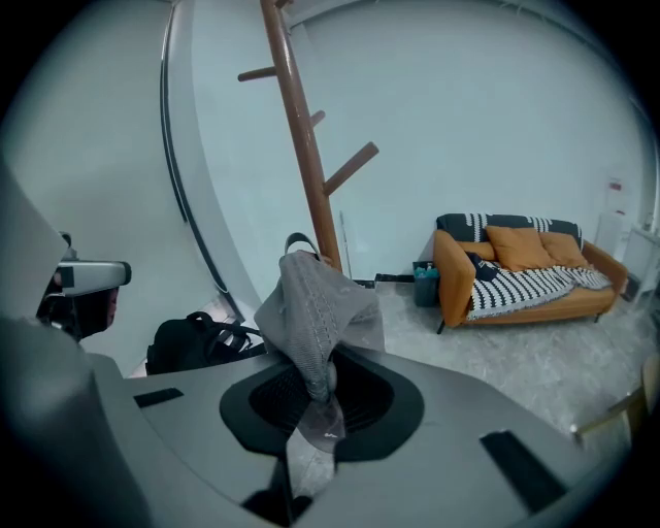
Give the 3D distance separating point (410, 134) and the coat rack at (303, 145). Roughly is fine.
114 centimetres
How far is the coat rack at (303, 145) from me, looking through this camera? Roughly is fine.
17 centimetres
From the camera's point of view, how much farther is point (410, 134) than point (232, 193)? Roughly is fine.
33 centimetres
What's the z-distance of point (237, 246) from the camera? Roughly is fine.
51 centimetres
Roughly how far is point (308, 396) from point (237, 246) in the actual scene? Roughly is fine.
55 centimetres
